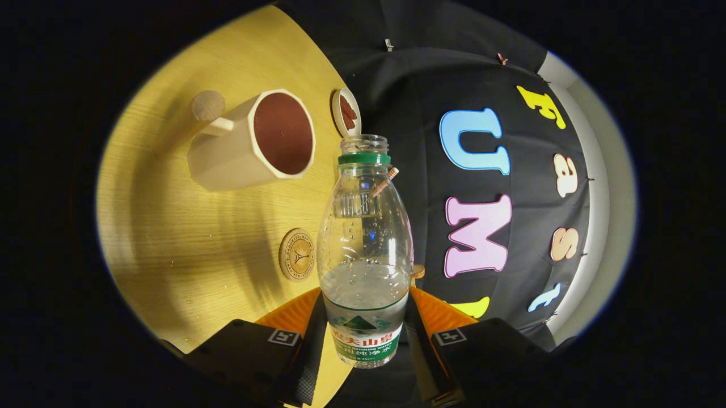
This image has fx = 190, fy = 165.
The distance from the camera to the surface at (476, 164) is 624 mm.
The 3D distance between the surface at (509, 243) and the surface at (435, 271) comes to 363 mm.
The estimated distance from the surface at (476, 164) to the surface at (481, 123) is 227 mm.
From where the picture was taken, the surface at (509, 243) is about 623 mm away.
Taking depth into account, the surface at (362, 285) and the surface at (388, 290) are 15 mm apart.
